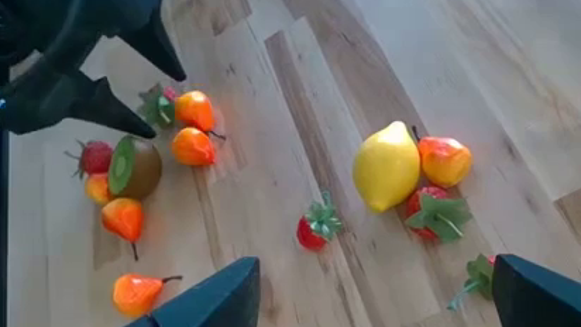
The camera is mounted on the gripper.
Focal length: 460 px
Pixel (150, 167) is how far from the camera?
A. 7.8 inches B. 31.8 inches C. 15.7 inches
C
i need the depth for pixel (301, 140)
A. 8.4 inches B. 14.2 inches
B
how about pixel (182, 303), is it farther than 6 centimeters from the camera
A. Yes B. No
A
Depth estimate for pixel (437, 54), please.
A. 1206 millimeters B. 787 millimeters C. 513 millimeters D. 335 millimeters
D
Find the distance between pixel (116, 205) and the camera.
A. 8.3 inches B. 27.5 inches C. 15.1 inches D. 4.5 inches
C
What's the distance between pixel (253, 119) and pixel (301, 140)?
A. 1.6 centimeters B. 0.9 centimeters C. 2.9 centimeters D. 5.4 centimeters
D
